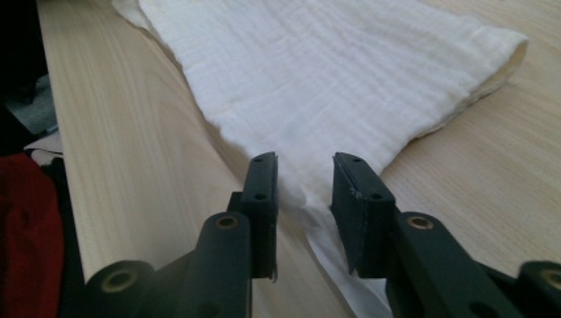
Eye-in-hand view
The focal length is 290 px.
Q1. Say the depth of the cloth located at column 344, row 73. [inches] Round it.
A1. Roughly 6 inches.

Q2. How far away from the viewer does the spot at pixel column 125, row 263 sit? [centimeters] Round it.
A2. Roughly 6 centimeters.

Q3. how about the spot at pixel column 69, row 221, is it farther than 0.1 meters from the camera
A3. Yes.

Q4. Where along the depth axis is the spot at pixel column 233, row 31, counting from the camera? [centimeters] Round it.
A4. Roughly 20 centimeters.

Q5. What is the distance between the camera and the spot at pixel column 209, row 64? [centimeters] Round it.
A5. Roughly 19 centimeters.

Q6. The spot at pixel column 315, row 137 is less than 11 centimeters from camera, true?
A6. No.

